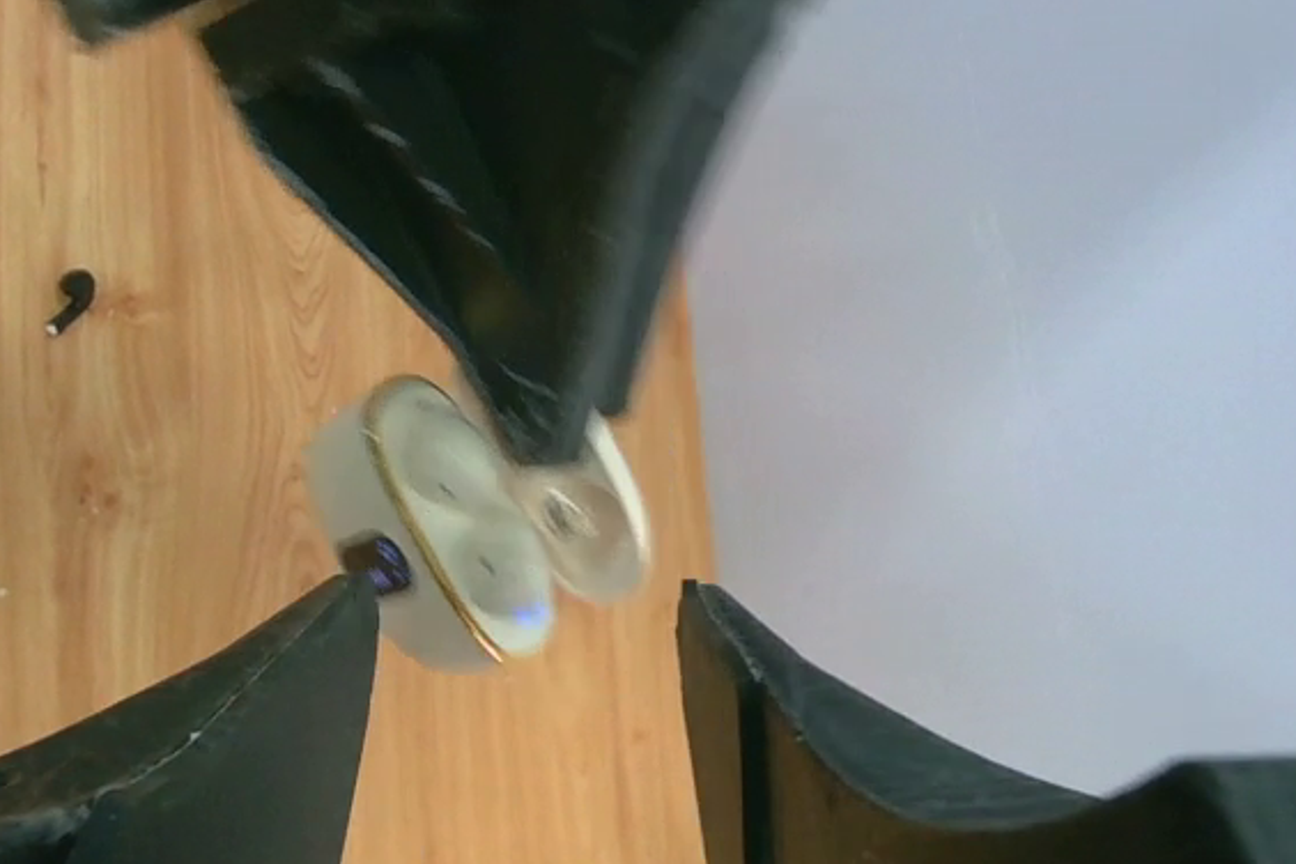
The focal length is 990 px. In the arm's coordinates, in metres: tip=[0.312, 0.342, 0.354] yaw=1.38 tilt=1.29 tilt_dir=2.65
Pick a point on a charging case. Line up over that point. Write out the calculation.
Charging case: pixel (472, 531)
Spot straight below the gripper: (447, 620)
Gap right in the picture: about 0.002 m
Gap up in the picture: about 0.015 m
Picture right, in the arm's axes = (cos(yaw), sin(yaw)) = (cos(1.38), sin(1.38)) = (0.190, 0.982)
Picture up, in the arm's axes = (-sin(yaw), cos(yaw)) = (-0.982, 0.190)
Move = gap right * picture right + gap up * picture up = 0.002 * (0.190, 0.982) + 0.015 * (-0.982, 0.190) = (-0.014, 0.005) m
New position = tip + move = (0.312, 0.342) + (-0.014, 0.005) = (0.298, 0.347) m
Distance to move = sqrt((-0.014)^2 + 0.005^2) = 0.015 m
Already lined up (within 0.02 m)? 0.015 < 0.02, so yes
